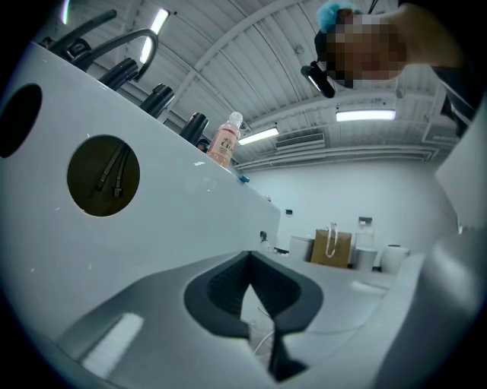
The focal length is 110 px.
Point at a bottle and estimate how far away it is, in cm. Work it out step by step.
Location: (224, 143)
Endpoints: (216, 134), (237, 142)
Apparent span = √((237 - 216)² + (142 - 134)²) = 22 px
True span ≈ 5.6 cm
Distance = focal length × true span / apparent span = 110 × 5.6 / 22 = 28.0 cm
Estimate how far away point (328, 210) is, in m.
2.229
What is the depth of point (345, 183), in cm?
214.9
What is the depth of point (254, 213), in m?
0.351
